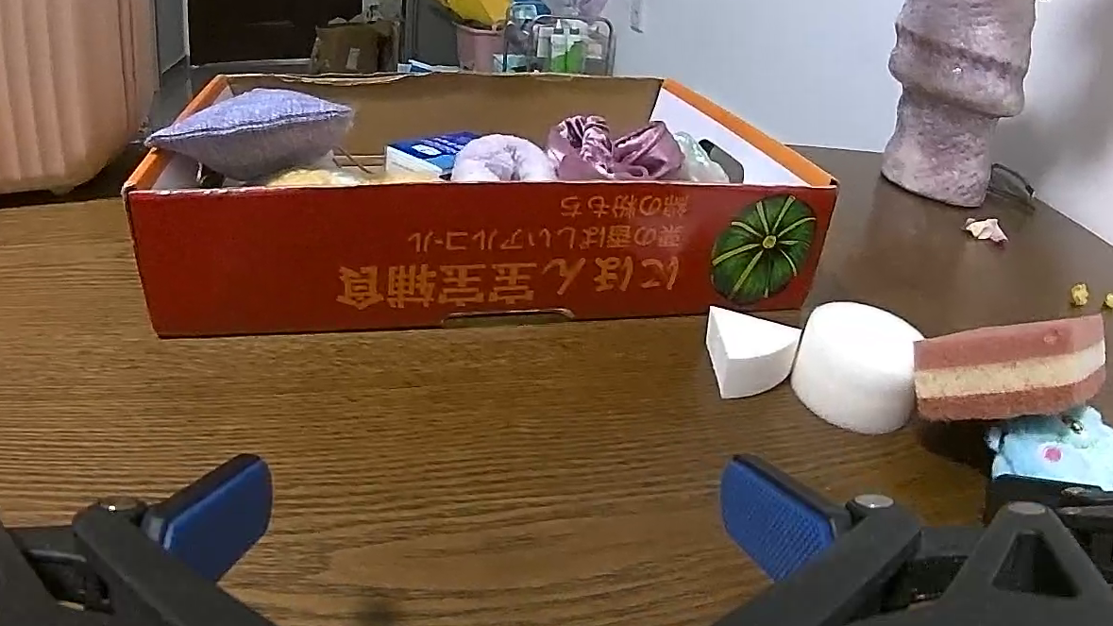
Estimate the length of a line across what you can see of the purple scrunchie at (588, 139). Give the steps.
True size ≈ 7.3 cm
Edges: (547, 148), (680, 148)
Size in pixels = 680 - 547 = 133 px
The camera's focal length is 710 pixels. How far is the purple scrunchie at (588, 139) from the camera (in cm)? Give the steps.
Depth = focal length × true size / size in pixels = 710 × 7.3 / 133 = 39.0 cm
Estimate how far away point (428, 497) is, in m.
0.228
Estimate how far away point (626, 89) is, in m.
0.513
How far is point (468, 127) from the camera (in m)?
0.505
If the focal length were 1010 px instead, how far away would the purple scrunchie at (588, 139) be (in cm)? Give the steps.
Depth = focal length × true size / size in pixels = 1010 × 7.3 / 133 = 55.4 cm
